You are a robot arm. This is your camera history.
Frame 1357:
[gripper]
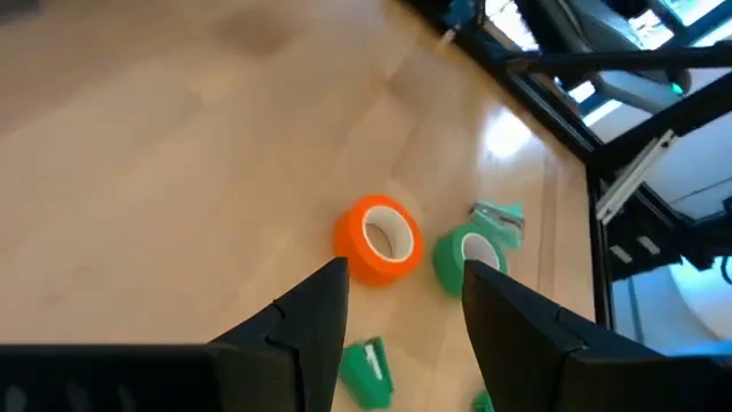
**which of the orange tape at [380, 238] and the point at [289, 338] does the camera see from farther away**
The orange tape at [380, 238]

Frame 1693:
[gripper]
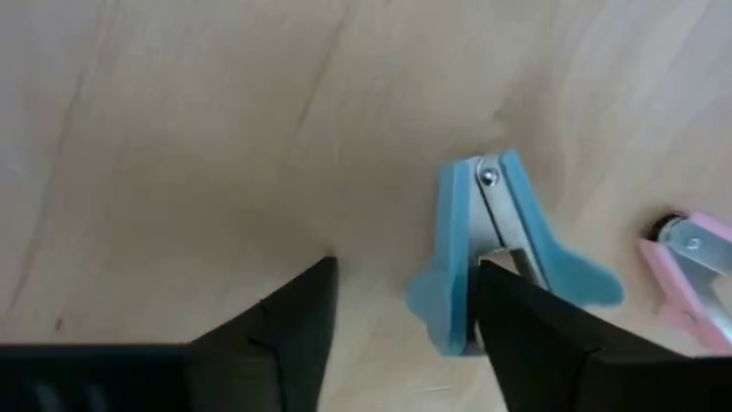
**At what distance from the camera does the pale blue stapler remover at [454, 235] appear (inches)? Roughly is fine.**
4 inches

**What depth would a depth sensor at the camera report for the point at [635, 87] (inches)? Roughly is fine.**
5 inches

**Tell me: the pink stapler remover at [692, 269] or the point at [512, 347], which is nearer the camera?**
The point at [512, 347]

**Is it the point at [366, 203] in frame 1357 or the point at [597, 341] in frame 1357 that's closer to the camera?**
The point at [597, 341] in frame 1357

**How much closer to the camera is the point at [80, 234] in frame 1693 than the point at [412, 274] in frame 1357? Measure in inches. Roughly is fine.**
8 inches

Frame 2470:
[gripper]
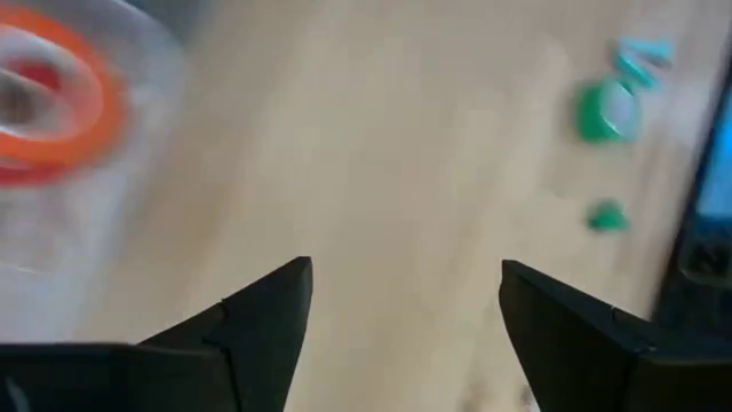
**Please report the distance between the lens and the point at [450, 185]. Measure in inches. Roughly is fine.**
12 inches

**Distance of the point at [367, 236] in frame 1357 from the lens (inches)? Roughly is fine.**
11 inches

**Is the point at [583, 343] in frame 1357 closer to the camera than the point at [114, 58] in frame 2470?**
Yes

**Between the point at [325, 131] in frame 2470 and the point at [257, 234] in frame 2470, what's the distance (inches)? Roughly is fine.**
3 inches

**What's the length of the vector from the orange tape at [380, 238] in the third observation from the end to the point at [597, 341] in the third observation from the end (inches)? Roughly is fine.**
9 inches

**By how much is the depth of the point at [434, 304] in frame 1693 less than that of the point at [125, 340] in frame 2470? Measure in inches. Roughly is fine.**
4 inches

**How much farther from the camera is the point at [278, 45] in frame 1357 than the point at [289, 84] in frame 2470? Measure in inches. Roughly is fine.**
3 inches

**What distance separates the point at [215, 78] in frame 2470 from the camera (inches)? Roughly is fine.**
9 inches

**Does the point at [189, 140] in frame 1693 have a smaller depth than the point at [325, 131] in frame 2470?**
Yes

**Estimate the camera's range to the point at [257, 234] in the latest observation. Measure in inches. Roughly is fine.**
10 inches

